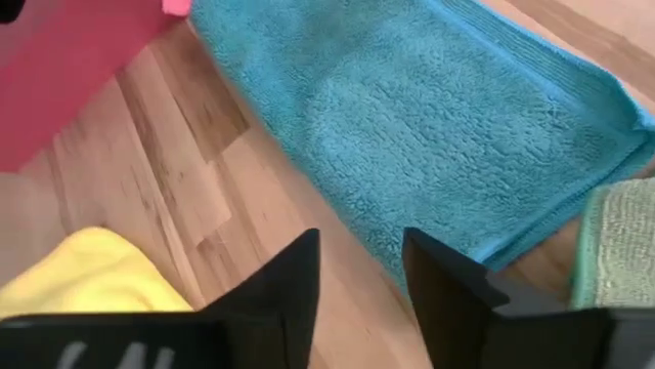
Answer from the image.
Which one is less far from the gripper tips: the teal towel at (451,127) or the yellow towel at (96,277)?
A: the teal towel
B: the yellow towel
A

Determine whether the gripper is lined up with the pale green towel at (615,262) to a tolerance of 0.05 m.
A: Yes
B: No
B

to reach the hot pink towel at (69,45) do the jaws go right?
A: Yes
B: No
B

In the end effector's frame, what's the up/down move from the current aim to the hot pink towel at (69,45)?
A: 0.069 m up
B: 0.069 m down
A

Robot, how far forward along the gripper's pointing direction is the hot pink towel at (69,45) from your fingertips?
A: 0.690 m
B: 0.204 m
C: 0.375 m
B

